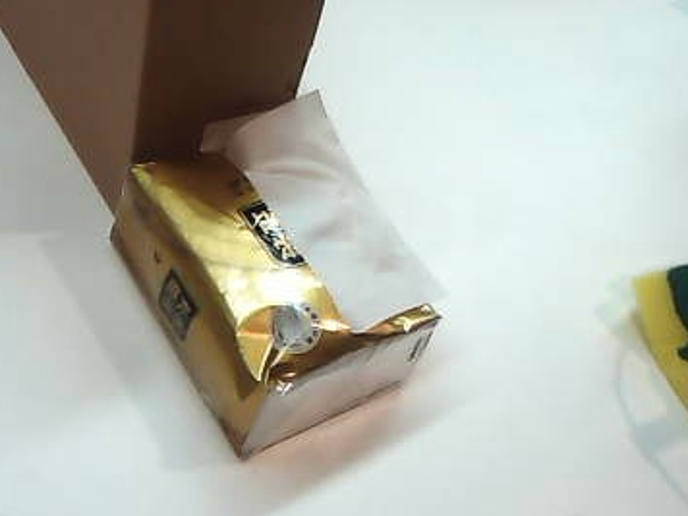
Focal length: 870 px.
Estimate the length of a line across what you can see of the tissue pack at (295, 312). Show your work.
Real size ≈ 13.8 cm
Endpoints: (205, 155), (349, 406)
Apparent size = √((349 - 205)² + (406 - 155)²) = 289 px
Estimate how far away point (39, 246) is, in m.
0.434
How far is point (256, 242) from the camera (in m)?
0.392
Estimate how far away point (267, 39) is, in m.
0.409
